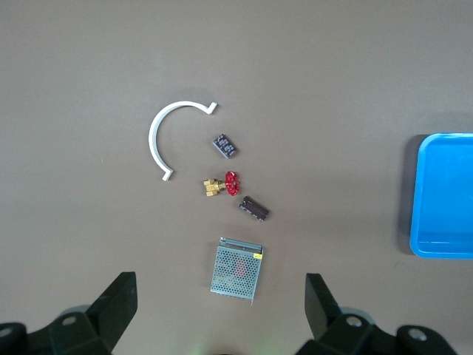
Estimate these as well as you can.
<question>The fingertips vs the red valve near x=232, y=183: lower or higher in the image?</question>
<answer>lower</answer>
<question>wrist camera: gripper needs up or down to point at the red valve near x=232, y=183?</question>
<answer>up</answer>
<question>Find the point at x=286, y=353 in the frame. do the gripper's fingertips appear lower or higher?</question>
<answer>higher</answer>
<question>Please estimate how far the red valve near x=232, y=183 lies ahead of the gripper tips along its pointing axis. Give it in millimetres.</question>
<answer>around 437 millimetres</answer>
